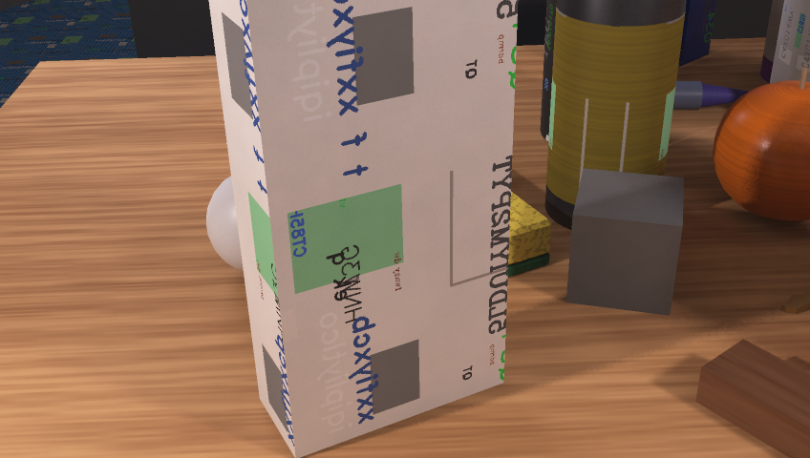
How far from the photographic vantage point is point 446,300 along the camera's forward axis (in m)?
0.35

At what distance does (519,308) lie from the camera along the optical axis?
1.403 feet

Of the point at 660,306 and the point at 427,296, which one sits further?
the point at 660,306

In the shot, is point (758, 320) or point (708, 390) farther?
point (758, 320)

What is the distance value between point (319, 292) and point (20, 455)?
13.4 cm

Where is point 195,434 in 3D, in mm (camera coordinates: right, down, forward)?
(-79, 78, 361)

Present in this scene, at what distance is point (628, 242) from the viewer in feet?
1.34

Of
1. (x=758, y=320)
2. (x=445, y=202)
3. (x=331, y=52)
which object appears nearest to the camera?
(x=331, y=52)

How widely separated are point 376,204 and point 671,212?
155 millimetres

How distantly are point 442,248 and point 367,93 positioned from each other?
0.07 meters

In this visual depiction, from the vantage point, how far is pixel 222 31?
0.959 feet

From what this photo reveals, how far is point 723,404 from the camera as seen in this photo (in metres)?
0.36

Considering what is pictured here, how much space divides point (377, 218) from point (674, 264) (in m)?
0.15

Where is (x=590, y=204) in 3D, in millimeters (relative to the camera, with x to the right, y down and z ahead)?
(81, -11, 415)

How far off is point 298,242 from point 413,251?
44 millimetres

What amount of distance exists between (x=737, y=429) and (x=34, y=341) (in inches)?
11.49

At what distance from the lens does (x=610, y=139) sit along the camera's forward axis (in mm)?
454

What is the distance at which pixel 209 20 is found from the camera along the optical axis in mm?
1038

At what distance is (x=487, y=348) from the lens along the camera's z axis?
0.37m

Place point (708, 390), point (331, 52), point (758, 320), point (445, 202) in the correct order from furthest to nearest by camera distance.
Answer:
point (758, 320) > point (708, 390) > point (445, 202) > point (331, 52)

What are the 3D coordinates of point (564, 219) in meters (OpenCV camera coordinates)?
(0.081, -0.005, 0.488)

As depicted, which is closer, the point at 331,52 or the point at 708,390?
the point at 331,52

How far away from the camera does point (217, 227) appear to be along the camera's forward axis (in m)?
0.43
